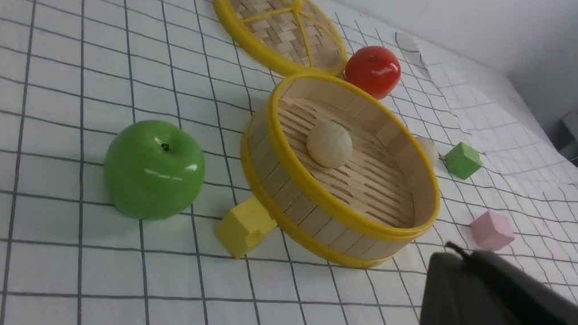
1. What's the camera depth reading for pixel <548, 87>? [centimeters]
131.9
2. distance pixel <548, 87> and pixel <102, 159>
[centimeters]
120.9
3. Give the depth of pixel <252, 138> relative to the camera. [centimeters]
53.2
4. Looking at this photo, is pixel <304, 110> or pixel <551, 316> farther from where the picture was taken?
pixel <304, 110>
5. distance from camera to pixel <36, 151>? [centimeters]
40.9
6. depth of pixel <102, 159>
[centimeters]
44.0
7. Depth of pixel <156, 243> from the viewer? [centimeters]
41.7
